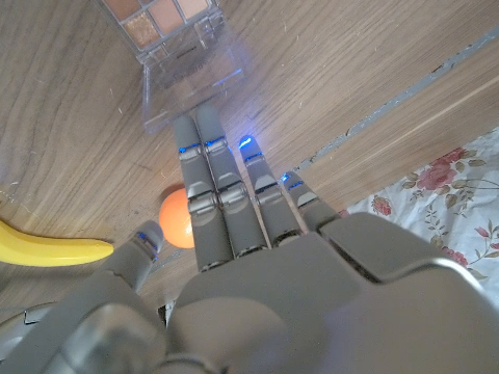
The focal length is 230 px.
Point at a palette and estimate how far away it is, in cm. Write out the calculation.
Position in the image: (178, 36)
Opposite edges: (138, 60), (225, 27)
Span in pixels = sqrt((225 - 138)^2 + (60 - 27)^2) = 93 px
True span: about 6.9 cm
Depth = focal length * true span / span in pixels = 230 * 6.9 / 93 = 17.1 cm
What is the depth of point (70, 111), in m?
0.196
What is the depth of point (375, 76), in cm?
25.4
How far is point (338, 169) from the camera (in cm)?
39.9
